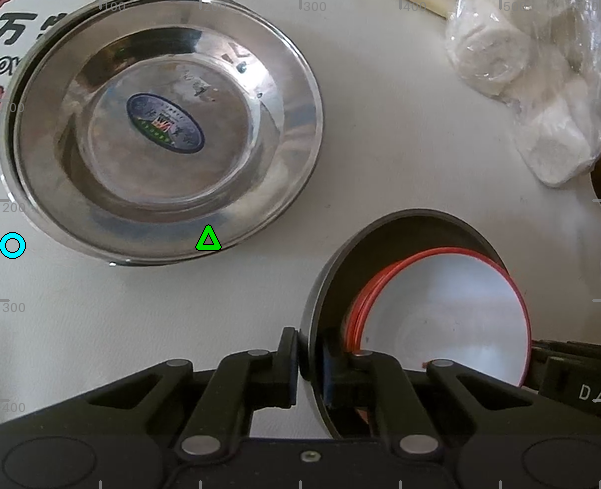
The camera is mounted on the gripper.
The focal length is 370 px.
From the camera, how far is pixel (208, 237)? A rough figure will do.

0.16 m.

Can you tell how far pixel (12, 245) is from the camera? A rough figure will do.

0.15 m, roughly.

